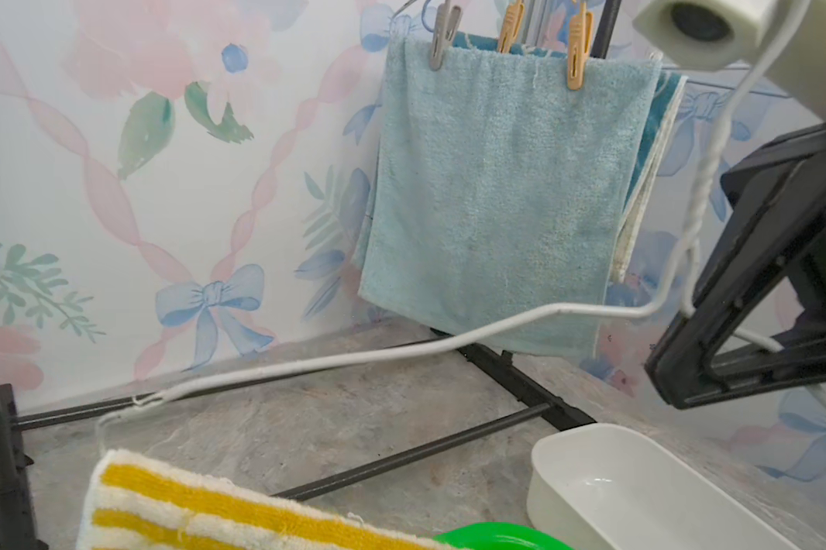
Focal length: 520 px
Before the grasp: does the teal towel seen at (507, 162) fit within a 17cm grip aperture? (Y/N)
N

